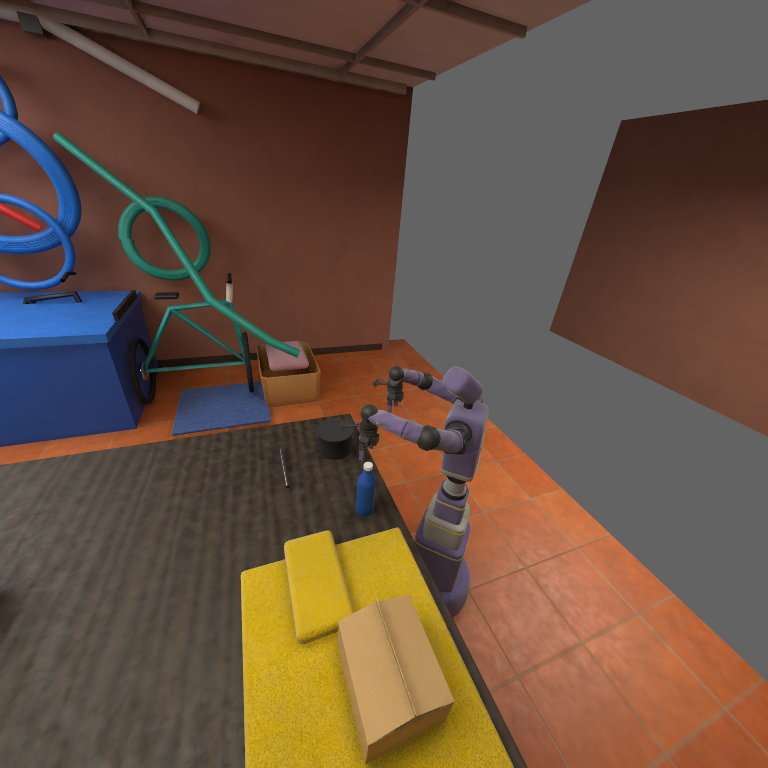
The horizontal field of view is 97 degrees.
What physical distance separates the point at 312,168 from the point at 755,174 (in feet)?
15.742

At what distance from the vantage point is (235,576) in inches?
46.19

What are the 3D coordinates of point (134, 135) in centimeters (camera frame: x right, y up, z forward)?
(-221.9, 221.1, 301.4)

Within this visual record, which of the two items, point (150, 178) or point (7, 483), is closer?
point (7, 483)

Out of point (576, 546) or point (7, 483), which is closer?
point (7, 483)

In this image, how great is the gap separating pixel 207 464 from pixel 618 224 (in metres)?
6.195

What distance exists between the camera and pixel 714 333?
13.637ft

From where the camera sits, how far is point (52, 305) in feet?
9.914

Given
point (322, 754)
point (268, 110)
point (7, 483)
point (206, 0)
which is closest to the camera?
point (322, 754)

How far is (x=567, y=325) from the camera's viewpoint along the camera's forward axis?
19.894 feet

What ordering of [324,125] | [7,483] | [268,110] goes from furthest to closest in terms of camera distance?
[324,125]
[268,110]
[7,483]

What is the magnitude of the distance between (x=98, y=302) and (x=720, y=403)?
274.66 inches

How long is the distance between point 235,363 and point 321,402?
982 millimetres

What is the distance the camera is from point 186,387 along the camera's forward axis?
3721 millimetres

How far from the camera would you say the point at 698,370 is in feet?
14.266

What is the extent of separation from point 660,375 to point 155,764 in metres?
6.027

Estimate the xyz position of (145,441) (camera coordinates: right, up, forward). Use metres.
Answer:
(-2.065, -0.498, 2.933)

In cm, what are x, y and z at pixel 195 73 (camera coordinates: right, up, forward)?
(-164.8, 271.5, 296.2)

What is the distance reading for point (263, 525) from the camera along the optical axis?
1.355 meters

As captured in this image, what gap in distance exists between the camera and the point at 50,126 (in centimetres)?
281.2

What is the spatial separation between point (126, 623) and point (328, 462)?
899 mm

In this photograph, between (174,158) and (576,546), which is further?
(174,158)

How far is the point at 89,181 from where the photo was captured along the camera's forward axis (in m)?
3.054
